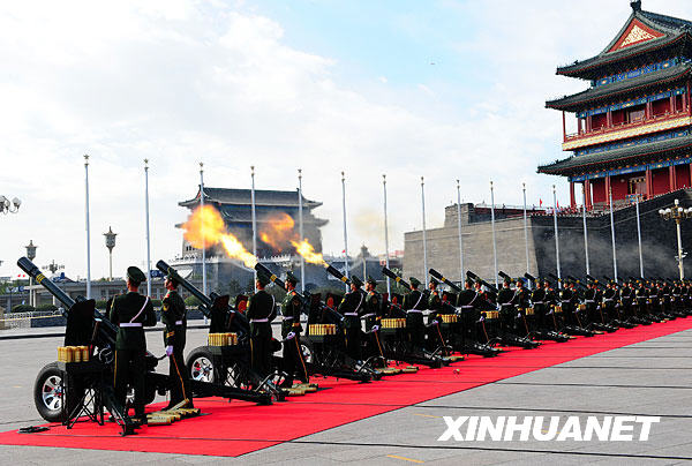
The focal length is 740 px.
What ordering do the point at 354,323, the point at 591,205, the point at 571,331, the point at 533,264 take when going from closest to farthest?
the point at 354,323 → the point at 571,331 → the point at 533,264 → the point at 591,205

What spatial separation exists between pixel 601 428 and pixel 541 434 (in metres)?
0.67

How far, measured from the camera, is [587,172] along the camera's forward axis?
57062 millimetres

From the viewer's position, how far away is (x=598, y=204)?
54656 millimetres

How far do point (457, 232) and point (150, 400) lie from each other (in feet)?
134

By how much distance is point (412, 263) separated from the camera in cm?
5247

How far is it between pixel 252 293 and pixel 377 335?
9.94 ft

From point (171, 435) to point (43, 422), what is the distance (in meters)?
2.09

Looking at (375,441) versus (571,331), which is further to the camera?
(571,331)

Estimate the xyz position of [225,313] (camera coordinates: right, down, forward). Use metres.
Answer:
(-1.74, 1.16, 10.70)

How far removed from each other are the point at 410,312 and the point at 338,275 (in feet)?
5.92

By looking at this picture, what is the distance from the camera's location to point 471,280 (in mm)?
16047

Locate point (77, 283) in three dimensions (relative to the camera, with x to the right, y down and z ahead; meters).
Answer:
(-23.82, 4.46, 65.75)

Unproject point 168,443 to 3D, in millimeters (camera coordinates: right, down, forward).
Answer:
(-1807, 2148, 7555)

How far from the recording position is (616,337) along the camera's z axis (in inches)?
795

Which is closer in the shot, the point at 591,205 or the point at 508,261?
the point at 508,261

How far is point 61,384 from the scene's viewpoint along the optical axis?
8.72 meters

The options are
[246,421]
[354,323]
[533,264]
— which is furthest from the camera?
[533,264]

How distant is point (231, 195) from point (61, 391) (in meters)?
68.4

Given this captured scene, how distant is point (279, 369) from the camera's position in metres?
11.3

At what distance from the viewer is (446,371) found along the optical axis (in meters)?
13.2

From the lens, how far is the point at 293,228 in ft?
257

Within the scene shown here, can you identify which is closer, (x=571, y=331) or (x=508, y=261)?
(x=571, y=331)
